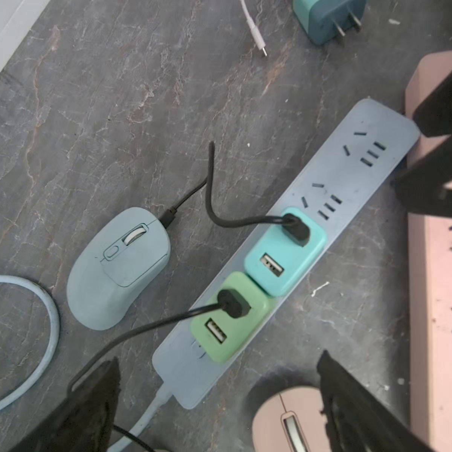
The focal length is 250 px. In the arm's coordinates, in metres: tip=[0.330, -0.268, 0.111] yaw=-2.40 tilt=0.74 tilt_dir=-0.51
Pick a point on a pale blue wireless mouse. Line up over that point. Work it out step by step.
Pale blue wireless mouse: pixel (125, 255)
Going straight down, the gripper lands at: (234, 352)
Offset right in the image ~ -0.094 m
Offset up in the image ~ 0.052 m
Image right, in the arm's axes = (cos(yaw), sin(yaw)) = (cos(-2.40), sin(-2.40)) = (-0.737, -0.675)
Image up, in the arm's axes = (-sin(yaw), cos(yaw)) = (0.675, -0.737)
Move = offset right * image right + offset up * image up = -0.094 * (-0.737, -0.675) + 0.052 * (0.675, -0.737) = (0.104, 0.025) m
Goal = tip + move = (0.330, -0.268) + (0.104, 0.025) = (0.434, -0.243) m
Distance to move = sqrt(0.104**2 + 0.025**2) = 0.107 m
Lined up to begin with (within 0.02 m)? 0.107 >= 0.02, so no
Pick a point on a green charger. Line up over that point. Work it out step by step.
Green charger: pixel (221, 333)
Going straight down, the gripper lands at: (234, 352)
Offset right in the image ~ -0.007 m
Offset up in the image ~ 0.007 m
Image right, in the arm's axes = (cos(yaw), sin(yaw)) = (cos(-2.40), sin(-2.40)) = (-0.737, -0.675)
Image up, in the arm's axes = (-sin(yaw), cos(yaw)) = (0.675, -0.737)
Move = offset right * image right + offset up * image up = -0.007 * (-0.737, -0.675) + 0.007 * (0.675, -0.737) = (0.010, 0.000) m
Goal = tip + move = (0.330, -0.268) + (0.010, 0.000) = (0.340, -0.268) m
Distance to move = sqrt(0.010**2 + 0.000**2) = 0.010 m
Lined up to begin with (within 0.02 m)? 0.010 < 0.02, so yes
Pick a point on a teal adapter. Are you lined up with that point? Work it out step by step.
Teal adapter: pixel (278, 261)
Going straight down, the gripper lands at: (234, 352)
Offset right in the image ~ 0.022 m
Offset up in the image ~ 0.041 m
Image right, in the arm's axes = (cos(yaw), sin(yaw)) = (cos(-2.40), sin(-2.40)) = (-0.737, -0.675)
Image up, in the arm's axes = (-sin(yaw), cos(yaw)) = (0.675, -0.737)
Move = offset right * image right + offset up * image up = 0.022 * (-0.737, -0.675) + 0.041 * (0.675, -0.737) = (0.011, -0.045) m
Goal = tip + move = (0.330, -0.268) + (0.011, -0.045) = (0.341, -0.313) m
Distance to move = sqrt(0.011**2 + (-0.045)**2) = 0.046 m
Lined up (within 0.02 m)? 0.046 >= 0.02, so no
